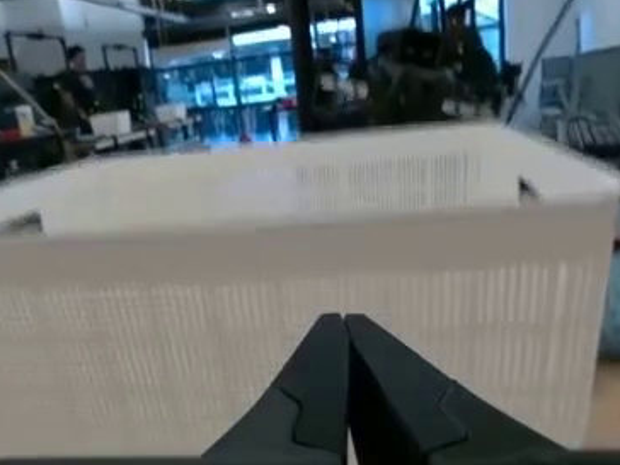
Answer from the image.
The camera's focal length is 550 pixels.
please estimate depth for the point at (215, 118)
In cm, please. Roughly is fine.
468
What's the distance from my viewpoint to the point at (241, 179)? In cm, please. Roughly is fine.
47
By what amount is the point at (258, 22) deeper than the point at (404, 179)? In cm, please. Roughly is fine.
410
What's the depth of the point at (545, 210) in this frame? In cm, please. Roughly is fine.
18
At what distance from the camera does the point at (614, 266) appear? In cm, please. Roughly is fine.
54
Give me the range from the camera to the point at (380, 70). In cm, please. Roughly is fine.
52
